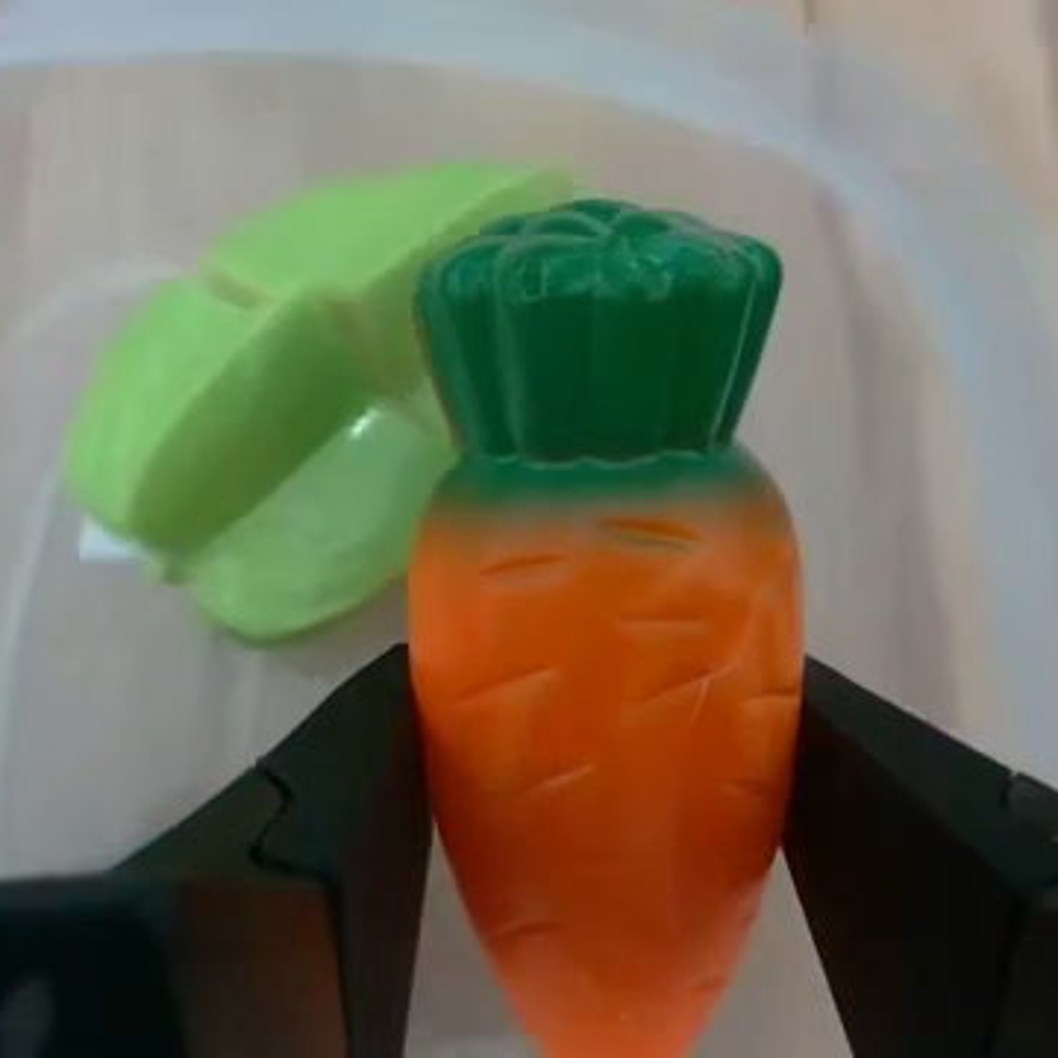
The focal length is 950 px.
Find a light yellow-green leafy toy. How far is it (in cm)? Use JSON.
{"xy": [263, 451], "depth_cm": 10.8}
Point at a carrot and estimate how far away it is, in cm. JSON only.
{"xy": [606, 562], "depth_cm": 7.4}
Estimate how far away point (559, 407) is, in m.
0.077
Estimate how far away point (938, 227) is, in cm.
16.9
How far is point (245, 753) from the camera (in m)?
0.138
